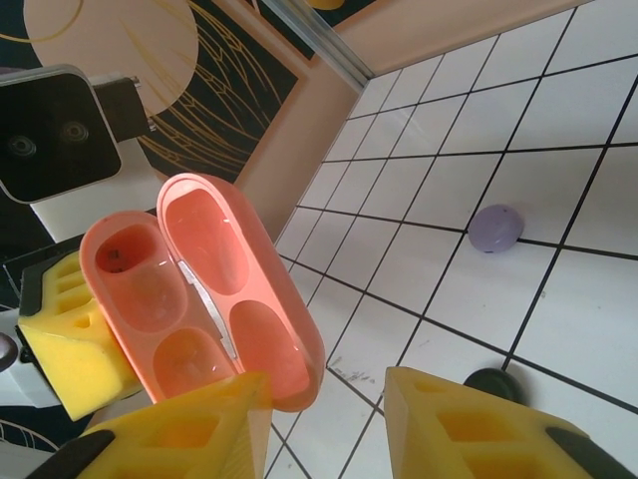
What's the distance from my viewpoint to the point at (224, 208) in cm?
8.4 cm.
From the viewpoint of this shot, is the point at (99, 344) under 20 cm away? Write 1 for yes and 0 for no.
1
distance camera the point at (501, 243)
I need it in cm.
35.4 cm.
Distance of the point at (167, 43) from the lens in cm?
67.6 cm.
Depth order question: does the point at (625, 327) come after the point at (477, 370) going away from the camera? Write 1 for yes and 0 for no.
0
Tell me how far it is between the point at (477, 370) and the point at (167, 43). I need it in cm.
69.3 cm.
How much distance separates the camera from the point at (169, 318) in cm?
9.9 cm.
